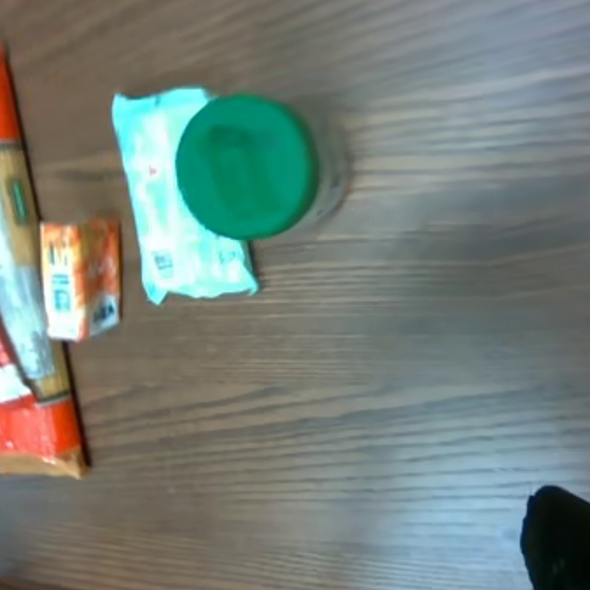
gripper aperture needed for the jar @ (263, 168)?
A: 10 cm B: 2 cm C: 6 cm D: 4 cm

C

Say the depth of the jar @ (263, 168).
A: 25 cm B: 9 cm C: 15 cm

A

